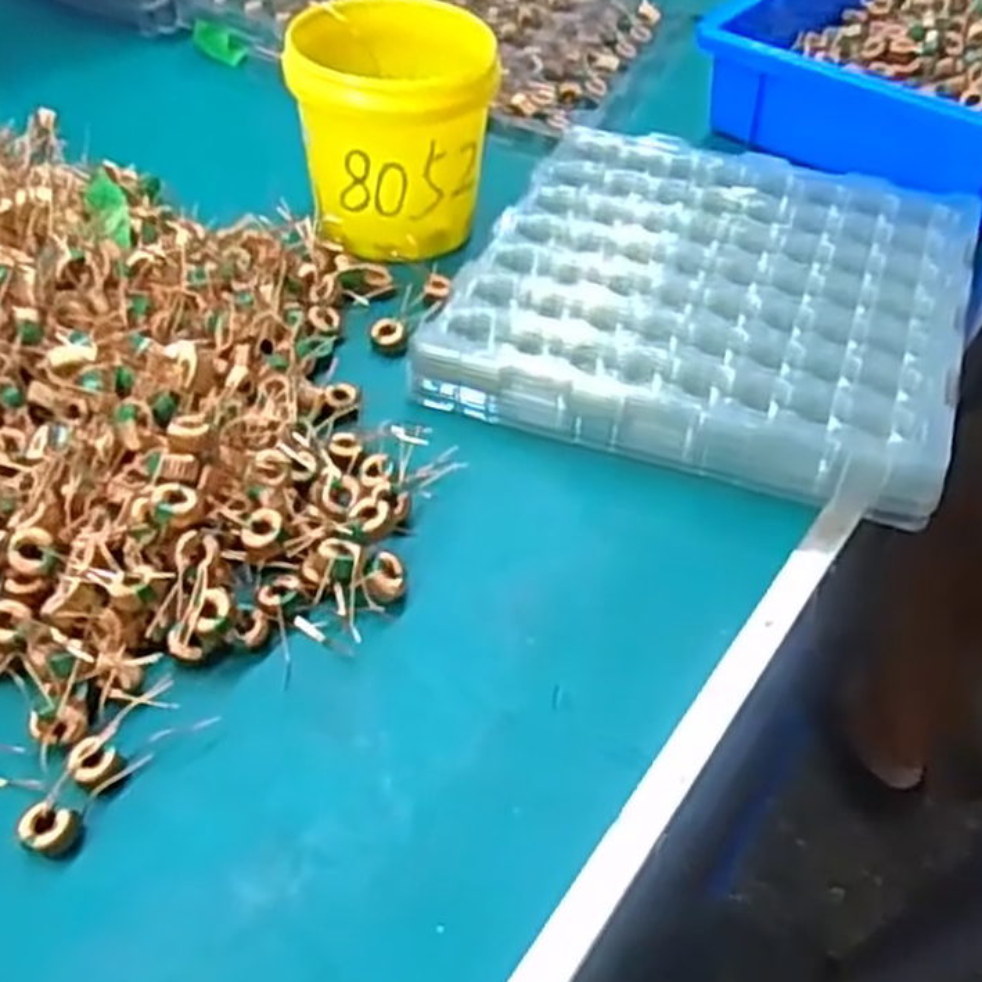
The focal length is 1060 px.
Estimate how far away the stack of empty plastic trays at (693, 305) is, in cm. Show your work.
Edge pixels: (416, 330), (949, 464)
Real span: about 33.5 cm
Span in pixels = sqrt((949 - 416)^2 + (464 - 330)^2) = 550 px
Depth = focal length * real span / span in pixels = 1060 * 33.5 / 550 = 64.6 cm
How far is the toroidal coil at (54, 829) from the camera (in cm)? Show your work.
Edge pixels: (18, 820), (81, 840)
Real span: about 2.6 cm
Span in pixels = sqrt((81 - 18)^2 + (840 - 820)^2) = 66 px
Depth = focal length * real span / span in pixels = 1060 * 2.6 / 66 = 41.8 cm
